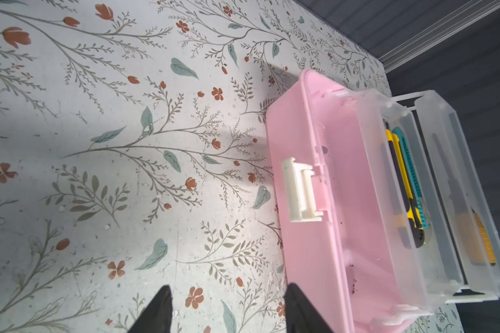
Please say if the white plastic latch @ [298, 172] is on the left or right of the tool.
Right
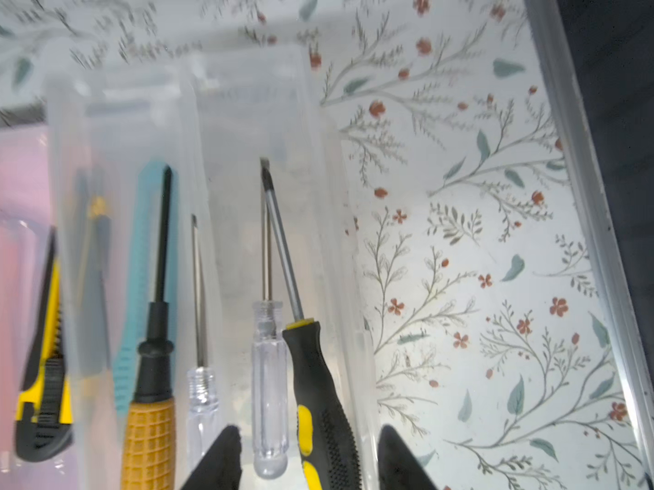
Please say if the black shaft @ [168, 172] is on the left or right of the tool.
Left
